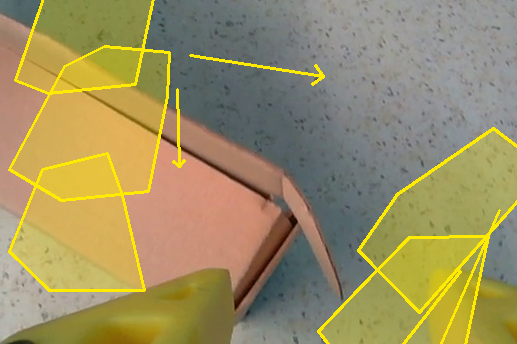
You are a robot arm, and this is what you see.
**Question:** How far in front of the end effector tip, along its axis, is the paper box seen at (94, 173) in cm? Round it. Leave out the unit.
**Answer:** 4

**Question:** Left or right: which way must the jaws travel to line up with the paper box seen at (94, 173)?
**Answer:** left

